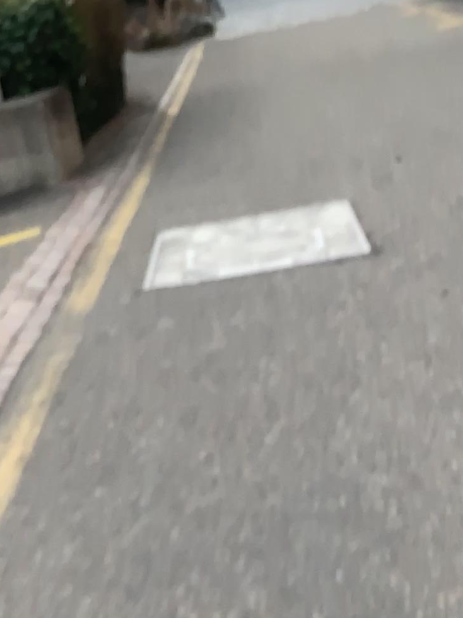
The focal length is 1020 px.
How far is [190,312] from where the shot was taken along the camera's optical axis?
4.40 meters

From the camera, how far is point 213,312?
435cm

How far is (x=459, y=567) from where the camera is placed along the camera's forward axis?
2.34 m

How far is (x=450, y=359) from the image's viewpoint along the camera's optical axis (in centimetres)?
348

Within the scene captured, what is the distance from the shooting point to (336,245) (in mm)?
4886

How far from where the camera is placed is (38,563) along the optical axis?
2686 mm

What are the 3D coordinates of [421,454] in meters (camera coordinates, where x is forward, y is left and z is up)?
(2.89, -0.54, -0.41)

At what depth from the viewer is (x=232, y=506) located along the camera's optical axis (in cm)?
280

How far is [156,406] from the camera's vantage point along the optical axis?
355cm

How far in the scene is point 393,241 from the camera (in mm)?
4819
